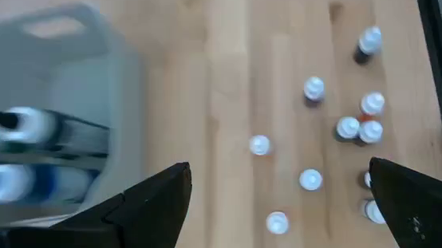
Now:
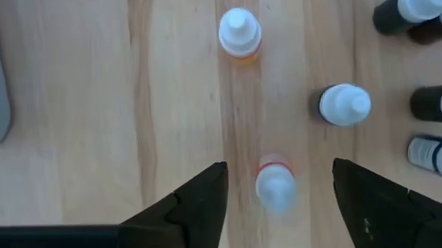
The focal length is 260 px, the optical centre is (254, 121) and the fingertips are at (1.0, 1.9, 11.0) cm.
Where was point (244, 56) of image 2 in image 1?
[262, 155]
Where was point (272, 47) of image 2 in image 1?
[279, 148]
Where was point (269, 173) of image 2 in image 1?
[273, 217]
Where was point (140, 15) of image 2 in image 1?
[212, 134]
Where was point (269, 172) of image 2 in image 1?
[273, 217]
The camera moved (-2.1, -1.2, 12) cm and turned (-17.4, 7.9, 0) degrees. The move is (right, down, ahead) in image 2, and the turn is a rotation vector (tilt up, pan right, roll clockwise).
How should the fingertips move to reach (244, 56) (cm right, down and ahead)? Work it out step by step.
In image 1: (262, 155)
Lens distortion: small, but there's too little parallax to triangulate reliably
Estimated depth ≈ 10.9 cm
Right of the camera = (x − centre x) × depth / focal length = (244 − 254) × 10.9 / 260 = -0.4 cm
Down from the camera = (y − centre y) × depth / focal length = (56 − 121) × 10.9 / 260 = -2.7 cm
From the fingertips = (right, down, depth) − fingertips = (-0.4, -2.7, 10.9) − (1.0, 1.9, 11.0) = (-1.4, -4.6, -0.1) cm
Between the fingers? no
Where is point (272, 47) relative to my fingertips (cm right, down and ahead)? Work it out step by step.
In image 1: (279, 148)
Lens distortion: small
Without the rotation = (279, 148) rotated by (17.4, -7.9, 0) degrees = (243, 68)
Shift in x = 243 − 272 = -29 px
Pixels from centre = 243 − 254 = -11 px
Depth = (focal length × move right − pixels from centre × move ahead) / shift = (260 × (-2.1) − (-11) × 12) / (-29) = (-546 − (-132)) / (-29) = -414 / (-29) = 14.3 cm
Right of the camera = (x − centre x) × depth / focal length = (272 − 254) × 14.3 / 260 = 1.0 cm
Down from the camera = (y − centre y) × depth / focal length = (47 − 121) × 14.3 / 260 = -4.1 cm
From the fingertips = (right, down, depth) − fingertips = (1.0, -4.1, 14.3) − (1.0, 1.9, 11.0) = (0.0, -6.0, 3.3) cm
Between the fingers? no
